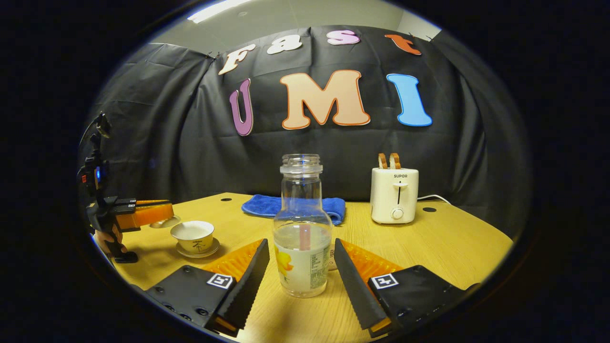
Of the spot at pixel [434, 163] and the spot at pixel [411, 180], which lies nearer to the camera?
The spot at pixel [411, 180].

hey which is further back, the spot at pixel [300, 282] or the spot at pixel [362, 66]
The spot at pixel [362, 66].

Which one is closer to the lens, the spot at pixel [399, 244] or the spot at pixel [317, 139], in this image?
The spot at pixel [399, 244].

